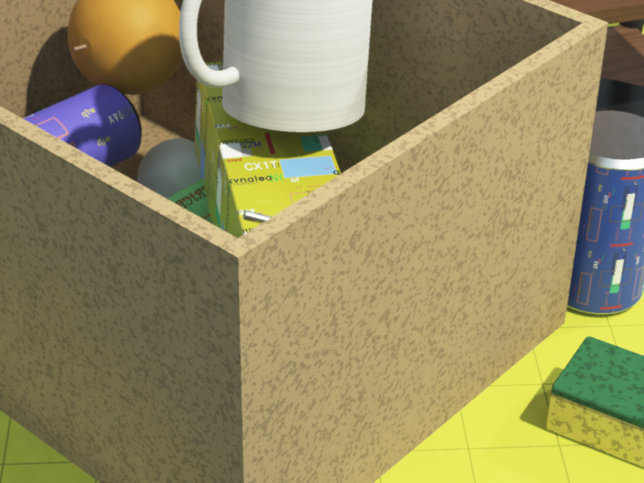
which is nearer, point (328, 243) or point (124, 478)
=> point (328, 243)
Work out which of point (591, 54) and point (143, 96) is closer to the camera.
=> point (591, 54)
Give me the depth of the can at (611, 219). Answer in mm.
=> 917
